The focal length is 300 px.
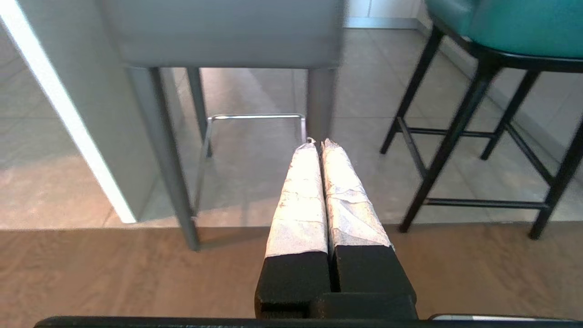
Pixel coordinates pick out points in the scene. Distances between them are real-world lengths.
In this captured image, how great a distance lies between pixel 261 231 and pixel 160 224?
0.305 m

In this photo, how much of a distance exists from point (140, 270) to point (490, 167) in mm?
1218

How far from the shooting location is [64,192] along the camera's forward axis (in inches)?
37.34

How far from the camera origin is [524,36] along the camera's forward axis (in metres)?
0.498

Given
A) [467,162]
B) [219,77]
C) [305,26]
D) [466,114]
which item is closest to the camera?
[305,26]

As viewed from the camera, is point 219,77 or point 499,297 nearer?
point 499,297

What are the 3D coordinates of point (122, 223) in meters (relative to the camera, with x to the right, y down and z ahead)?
(-0.508, 0.166, 0.868)

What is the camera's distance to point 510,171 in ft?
3.520

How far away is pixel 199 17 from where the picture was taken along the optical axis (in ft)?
1.424

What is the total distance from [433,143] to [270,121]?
26.92 inches

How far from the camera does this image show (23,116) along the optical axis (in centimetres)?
125.9

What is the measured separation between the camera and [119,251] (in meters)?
0.801

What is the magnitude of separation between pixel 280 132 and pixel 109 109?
635 millimetres

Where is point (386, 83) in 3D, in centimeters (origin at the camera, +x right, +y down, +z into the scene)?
(49.6, -44.7, 155.0)

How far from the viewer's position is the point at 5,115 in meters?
1.261

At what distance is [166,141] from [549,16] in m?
0.698

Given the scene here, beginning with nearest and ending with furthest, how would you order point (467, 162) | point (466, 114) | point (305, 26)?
point (305, 26)
point (466, 114)
point (467, 162)

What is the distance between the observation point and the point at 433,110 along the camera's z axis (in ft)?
4.521

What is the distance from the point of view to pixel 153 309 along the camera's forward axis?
27.47 inches

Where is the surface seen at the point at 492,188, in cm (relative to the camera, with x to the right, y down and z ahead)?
(69.3, 7.1, 101.1)

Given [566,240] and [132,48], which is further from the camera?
[566,240]

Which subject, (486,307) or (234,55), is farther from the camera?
(486,307)

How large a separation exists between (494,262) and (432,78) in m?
1.129
